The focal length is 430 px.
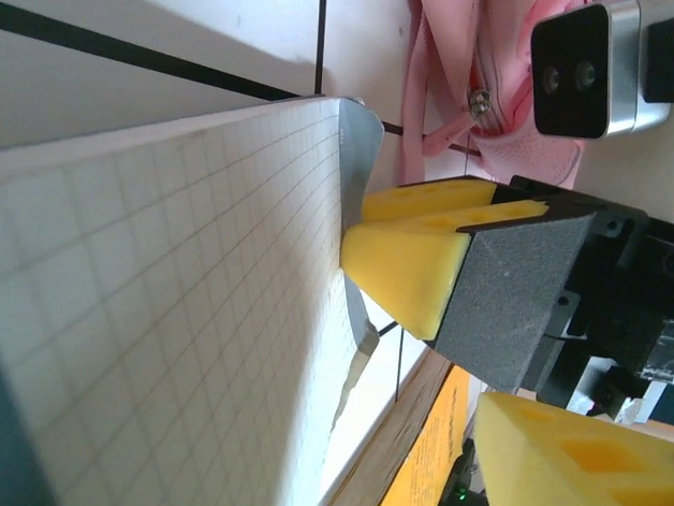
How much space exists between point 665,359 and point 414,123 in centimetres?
14.2

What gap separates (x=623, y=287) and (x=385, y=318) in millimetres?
113

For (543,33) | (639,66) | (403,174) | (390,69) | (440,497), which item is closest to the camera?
(639,66)

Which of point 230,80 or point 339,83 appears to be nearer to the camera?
point 230,80

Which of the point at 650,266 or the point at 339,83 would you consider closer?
the point at 650,266

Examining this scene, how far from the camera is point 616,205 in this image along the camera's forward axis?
0.411 feet

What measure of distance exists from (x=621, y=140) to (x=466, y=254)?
8.4 centimetres

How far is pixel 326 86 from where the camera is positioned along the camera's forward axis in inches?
5.60

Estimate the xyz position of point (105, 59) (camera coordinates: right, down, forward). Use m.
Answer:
(-0.043, -0.036, 0.079)

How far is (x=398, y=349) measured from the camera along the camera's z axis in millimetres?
242

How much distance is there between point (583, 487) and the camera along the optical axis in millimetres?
57

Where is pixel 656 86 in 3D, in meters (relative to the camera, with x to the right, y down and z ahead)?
(0.095, -0.050, 0.126)

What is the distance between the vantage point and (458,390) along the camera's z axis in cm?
32.4

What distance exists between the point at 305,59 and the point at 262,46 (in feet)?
0.07

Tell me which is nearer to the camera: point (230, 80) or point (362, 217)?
point (230, 80)

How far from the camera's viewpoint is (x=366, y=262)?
0.428 ft

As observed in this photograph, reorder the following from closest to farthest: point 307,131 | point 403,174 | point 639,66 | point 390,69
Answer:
point 307,131 < point 639,66 < point 390,69 < point 403,174

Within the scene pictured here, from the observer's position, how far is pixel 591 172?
163 mm

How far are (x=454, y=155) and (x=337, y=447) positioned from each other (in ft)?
0.63

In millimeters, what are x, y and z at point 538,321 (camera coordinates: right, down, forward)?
(59, 20, 123)

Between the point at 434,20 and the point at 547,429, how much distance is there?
164mm

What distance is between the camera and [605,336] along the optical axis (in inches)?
5.01

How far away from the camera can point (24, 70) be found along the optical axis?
6.8 centimetres
